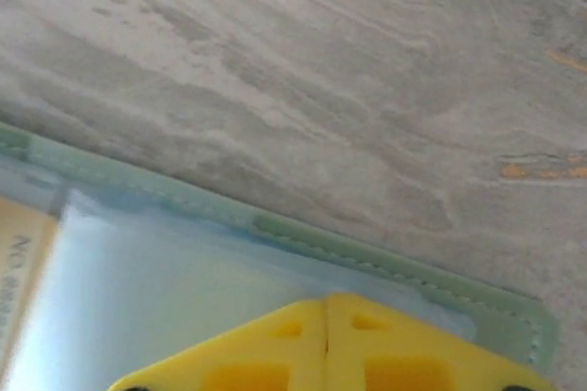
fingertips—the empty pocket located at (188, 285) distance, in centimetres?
2.5 centimeters
